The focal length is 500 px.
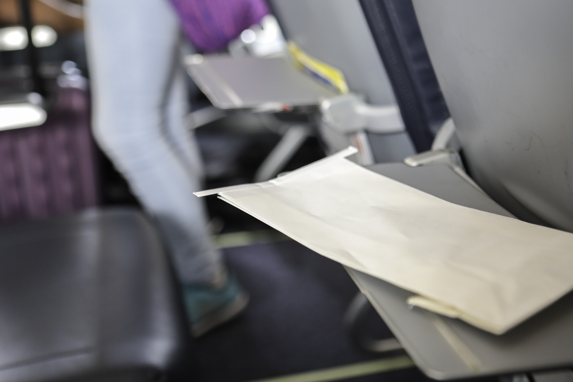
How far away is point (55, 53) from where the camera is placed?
6.73 ft

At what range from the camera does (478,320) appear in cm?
27

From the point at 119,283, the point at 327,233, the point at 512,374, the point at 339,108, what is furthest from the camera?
the point at 119,283

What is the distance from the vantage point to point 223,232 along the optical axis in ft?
5.86

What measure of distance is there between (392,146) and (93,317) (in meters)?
0.50

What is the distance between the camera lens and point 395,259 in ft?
1.06

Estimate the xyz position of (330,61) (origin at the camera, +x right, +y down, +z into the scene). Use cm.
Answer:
(7, -21, 79)

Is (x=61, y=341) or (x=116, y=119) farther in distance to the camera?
(x=116, y=119)

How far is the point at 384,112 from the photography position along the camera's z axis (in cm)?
67

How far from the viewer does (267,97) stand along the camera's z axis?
26.9 inches

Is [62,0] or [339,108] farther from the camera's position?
[62,0]

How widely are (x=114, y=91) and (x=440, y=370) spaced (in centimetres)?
97

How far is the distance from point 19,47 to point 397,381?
174 cm

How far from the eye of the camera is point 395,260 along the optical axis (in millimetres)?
322

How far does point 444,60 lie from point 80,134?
1.20 m

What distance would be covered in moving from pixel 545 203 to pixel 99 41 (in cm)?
93

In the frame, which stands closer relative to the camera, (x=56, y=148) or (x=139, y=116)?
(x=139, y=116)

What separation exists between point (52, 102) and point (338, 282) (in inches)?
37.8

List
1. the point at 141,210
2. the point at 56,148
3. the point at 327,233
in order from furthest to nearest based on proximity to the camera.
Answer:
the point at 56,148
the point at 141,210
the point at 327,233

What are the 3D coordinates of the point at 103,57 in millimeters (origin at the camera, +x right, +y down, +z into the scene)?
(-389, -283, 1044)

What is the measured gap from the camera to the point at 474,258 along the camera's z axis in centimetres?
32

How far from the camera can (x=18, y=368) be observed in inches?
24.9

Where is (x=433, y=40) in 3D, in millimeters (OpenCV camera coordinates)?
(137, -140, 466)
